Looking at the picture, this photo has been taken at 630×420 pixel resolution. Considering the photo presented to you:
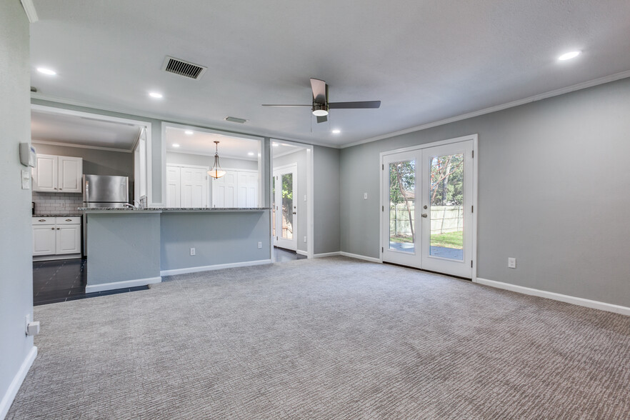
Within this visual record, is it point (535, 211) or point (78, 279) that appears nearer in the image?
point (535, 211)

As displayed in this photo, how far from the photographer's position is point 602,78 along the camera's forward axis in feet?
9.46

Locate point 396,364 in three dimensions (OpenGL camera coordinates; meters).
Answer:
(0.54, -1.03, -1.88)

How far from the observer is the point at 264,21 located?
207 centimetres

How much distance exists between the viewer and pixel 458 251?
166 inches

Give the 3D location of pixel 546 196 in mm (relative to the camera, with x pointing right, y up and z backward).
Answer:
(2734, 164, -3332)

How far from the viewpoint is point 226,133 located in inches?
192

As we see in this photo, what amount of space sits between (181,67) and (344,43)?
1.59 m

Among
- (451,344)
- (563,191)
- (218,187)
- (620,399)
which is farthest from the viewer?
(218,187)

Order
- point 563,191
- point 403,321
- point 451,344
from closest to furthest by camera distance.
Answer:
point 451,344 < point 403,321 < point 563,191

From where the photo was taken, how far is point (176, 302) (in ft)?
10.2

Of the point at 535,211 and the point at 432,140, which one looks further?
the point at 432,140

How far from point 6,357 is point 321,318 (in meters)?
2.08

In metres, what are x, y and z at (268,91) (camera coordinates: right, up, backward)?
(-0.54, 1.38, -3.29)

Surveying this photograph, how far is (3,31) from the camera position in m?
1.52

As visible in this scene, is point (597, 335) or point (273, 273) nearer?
point (597, 335)

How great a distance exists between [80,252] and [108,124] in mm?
2983

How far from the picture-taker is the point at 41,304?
302 centimetres

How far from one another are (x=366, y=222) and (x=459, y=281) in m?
2.10

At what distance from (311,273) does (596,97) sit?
4.03 meters

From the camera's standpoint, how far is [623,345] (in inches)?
85.6

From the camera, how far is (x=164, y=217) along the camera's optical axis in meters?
4.36

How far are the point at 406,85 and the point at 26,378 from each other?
12.9ft
